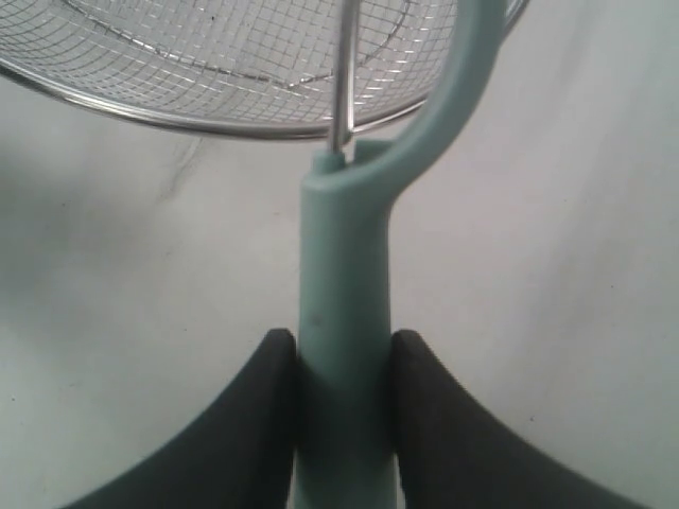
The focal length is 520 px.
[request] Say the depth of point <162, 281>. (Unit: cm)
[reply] About 25.3 centimetres
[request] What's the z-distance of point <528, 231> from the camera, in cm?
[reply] About 25.2 centimetres
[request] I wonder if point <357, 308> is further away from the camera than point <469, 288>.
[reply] No
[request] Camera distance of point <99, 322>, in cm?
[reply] About 25.2 centimetres
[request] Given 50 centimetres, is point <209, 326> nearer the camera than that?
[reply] Yes
